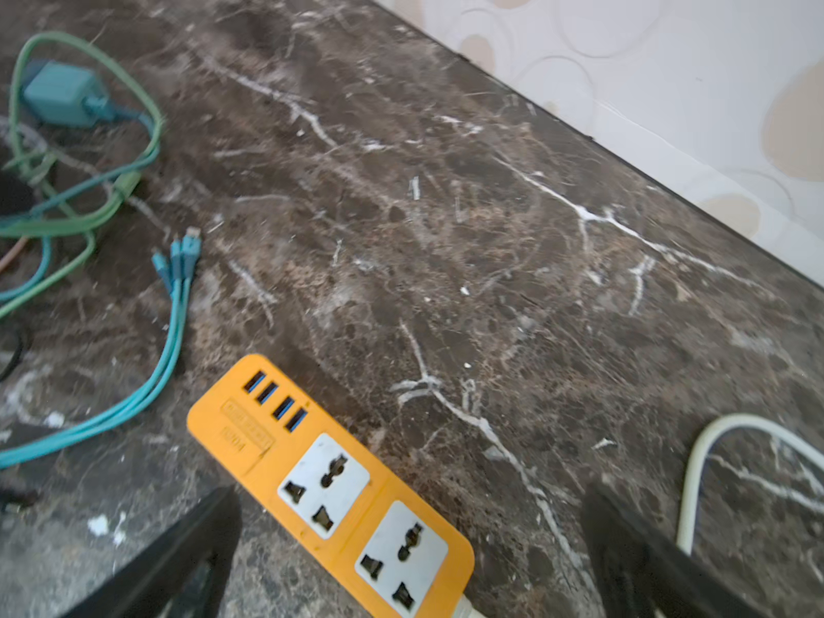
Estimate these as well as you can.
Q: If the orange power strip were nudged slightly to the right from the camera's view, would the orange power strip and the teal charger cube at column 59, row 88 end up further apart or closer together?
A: Further apart
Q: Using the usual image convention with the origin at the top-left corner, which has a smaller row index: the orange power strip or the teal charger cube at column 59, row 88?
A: The teal charger cube
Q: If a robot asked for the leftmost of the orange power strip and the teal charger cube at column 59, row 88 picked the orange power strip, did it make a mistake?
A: Yes
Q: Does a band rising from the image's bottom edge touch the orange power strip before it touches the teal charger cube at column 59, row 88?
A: Yes
